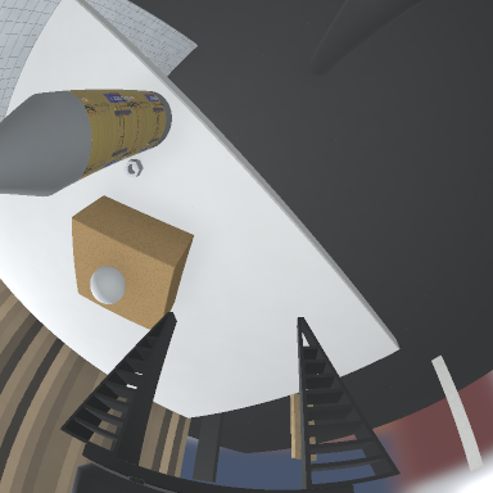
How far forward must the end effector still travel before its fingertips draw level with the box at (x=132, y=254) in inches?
Around 3.9 inches
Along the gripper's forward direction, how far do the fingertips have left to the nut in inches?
Around 6.6 inches
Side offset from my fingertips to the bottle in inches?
Left by 3.7 inches
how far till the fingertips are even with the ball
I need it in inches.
Around 2.6 inches
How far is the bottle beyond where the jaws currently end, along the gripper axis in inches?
Around 0.6 inches
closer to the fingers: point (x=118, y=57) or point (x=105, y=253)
Point (x=105, y=253)
